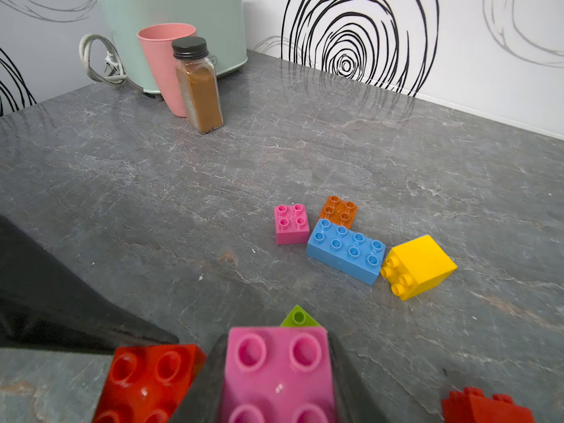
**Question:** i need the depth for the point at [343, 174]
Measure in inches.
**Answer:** 11.9 in.

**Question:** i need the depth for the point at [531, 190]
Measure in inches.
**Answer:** 11.4 in.

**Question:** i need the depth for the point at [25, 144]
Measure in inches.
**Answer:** 13.0 in.

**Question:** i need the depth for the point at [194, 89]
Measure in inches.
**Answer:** 12.1 in.

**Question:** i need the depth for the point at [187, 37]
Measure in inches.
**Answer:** 11.6 in.

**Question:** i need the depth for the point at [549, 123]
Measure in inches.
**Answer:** 14.1 in.

